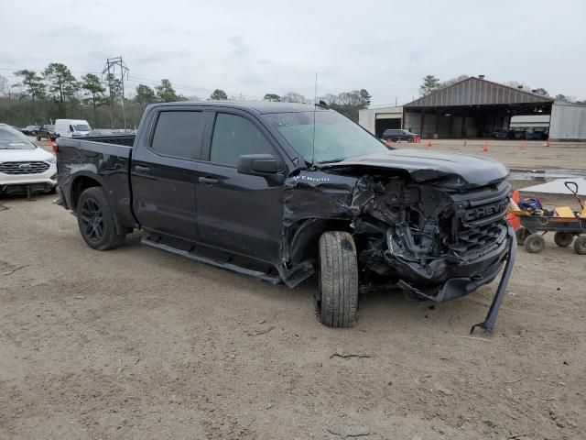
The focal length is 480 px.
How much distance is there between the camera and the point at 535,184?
12023 millimetres

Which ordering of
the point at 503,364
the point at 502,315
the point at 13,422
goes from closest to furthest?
1. the point at 13,422
2. the point at 503,364
3. the point at 502,315

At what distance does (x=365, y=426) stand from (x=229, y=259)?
101 inches

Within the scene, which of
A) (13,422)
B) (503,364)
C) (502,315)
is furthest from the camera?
(502,315)

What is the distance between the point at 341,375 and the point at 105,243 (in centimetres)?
403

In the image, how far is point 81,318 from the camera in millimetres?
4340

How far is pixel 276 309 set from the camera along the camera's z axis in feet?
14.7

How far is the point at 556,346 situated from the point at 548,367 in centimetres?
35

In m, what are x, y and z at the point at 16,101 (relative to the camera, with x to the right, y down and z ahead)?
(-37.94, -16.30, 65.81)

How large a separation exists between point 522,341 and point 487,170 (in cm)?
139

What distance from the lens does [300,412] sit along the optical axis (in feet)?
9.76

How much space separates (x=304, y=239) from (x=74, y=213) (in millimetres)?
4002

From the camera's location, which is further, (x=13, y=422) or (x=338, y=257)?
(x=338, y=257)

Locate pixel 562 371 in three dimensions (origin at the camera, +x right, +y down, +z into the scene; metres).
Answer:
(1.90, 1.07, 3.38)

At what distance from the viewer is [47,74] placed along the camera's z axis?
65.3 m

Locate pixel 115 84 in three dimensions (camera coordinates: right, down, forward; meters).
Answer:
(-25.02, -19.07, 67.62)

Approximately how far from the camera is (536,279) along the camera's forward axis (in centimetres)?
518

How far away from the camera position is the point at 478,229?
3764 millimetres

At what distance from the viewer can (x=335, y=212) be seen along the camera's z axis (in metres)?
3.91

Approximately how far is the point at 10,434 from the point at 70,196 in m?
4.36

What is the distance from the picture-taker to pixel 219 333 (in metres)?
4.04

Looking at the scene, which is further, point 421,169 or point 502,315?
point 502,315

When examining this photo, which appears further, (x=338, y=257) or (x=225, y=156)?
(x=225, y=156)
